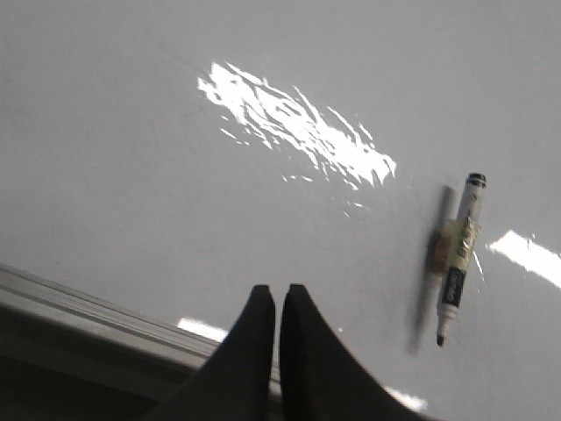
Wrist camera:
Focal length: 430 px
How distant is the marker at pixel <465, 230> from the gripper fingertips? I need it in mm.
249
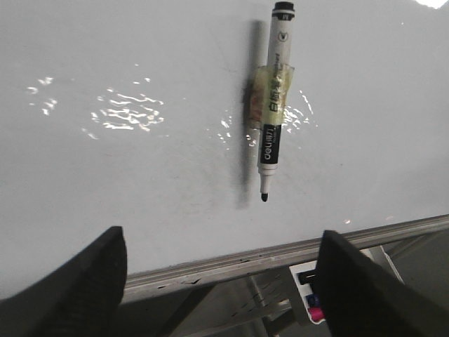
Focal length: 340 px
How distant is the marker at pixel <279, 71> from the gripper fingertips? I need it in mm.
146
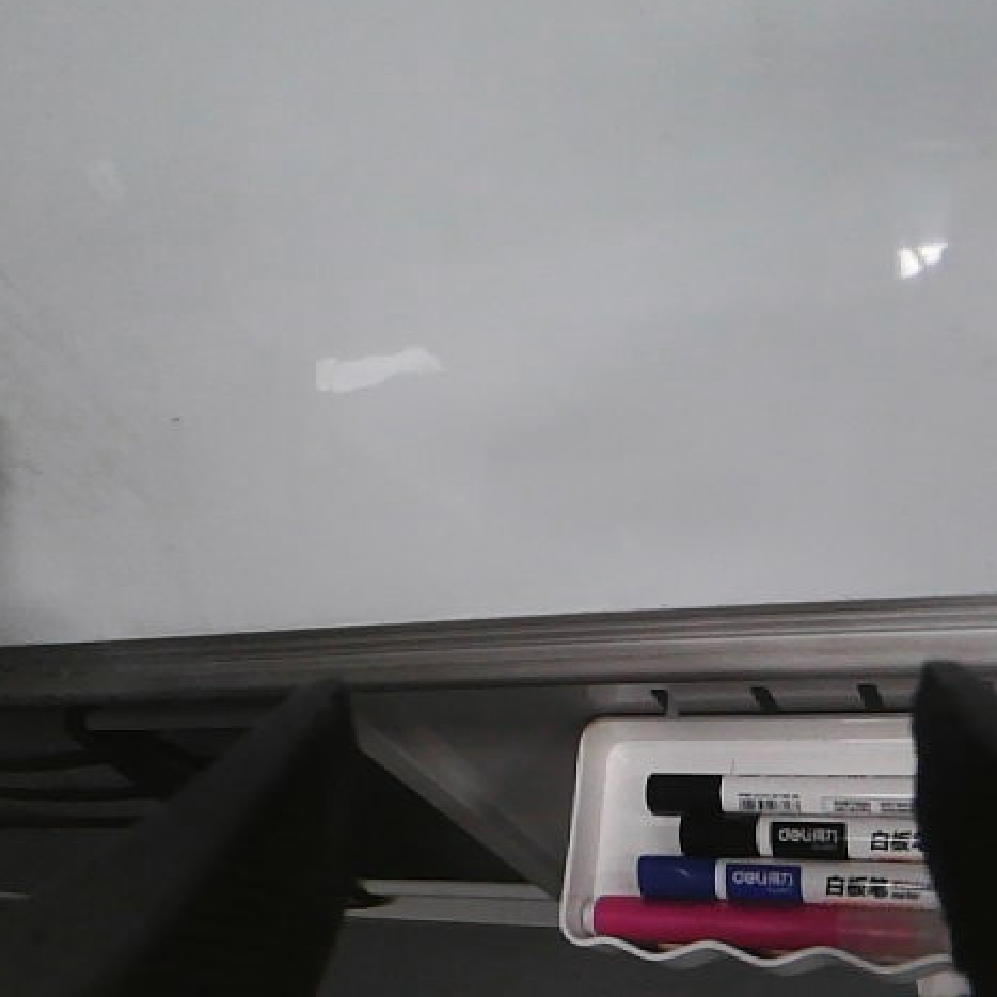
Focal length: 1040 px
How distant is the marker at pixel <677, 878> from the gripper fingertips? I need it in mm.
303
